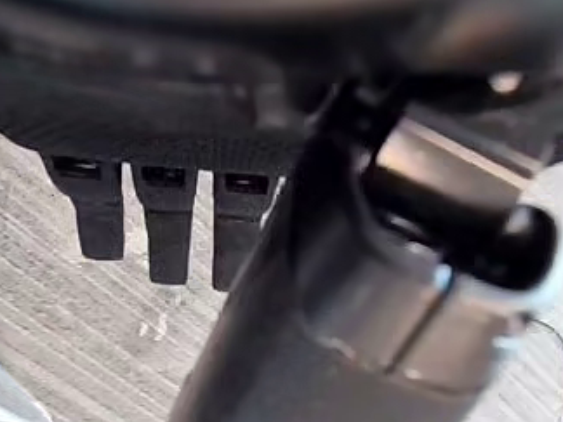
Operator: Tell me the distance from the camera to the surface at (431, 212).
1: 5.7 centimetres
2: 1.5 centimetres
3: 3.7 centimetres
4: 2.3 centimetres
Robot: 1
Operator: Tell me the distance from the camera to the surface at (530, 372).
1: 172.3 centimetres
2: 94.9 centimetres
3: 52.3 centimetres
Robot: 2
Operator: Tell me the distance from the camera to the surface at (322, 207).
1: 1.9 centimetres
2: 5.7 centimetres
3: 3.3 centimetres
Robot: 2
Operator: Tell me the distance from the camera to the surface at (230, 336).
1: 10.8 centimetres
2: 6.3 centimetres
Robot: 2
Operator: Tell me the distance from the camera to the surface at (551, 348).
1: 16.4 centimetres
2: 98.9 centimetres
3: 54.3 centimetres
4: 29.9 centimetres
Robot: 2
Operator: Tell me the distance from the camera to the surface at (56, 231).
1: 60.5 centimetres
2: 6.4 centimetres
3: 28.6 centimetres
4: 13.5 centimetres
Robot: 1
